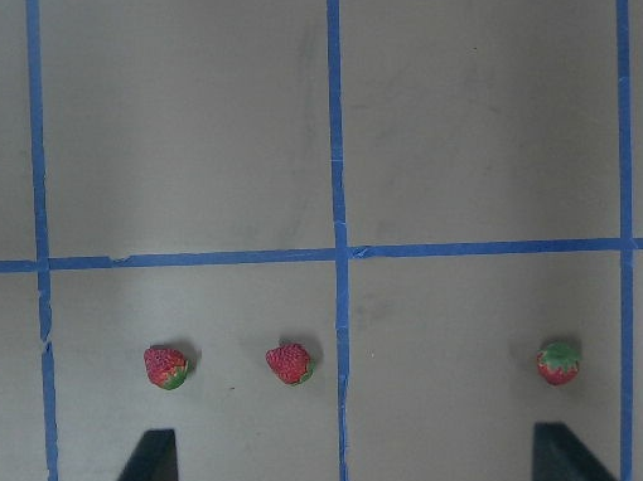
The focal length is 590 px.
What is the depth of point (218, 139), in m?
0.47
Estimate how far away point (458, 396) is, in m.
0.48
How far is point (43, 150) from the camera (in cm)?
47.0
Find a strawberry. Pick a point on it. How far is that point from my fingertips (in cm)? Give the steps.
Where the fingertips would meet: pixel (351, 440), depth ≈ 16.0 cm
Strawberry: pixel (289, 360), depth ≈ 45.4 cm
Forward = object depth - fingertip depth = 45.4 - 16.0 = 29.4 cm
Right of the fingertips ≈ -2.6 cm
Down from the fingertips ≈ 4.4 cm
Straight-line distance = √(forward² + right² + down²) = √(29.4² + (-2.6)² + 4.4²) = 29.8 cm
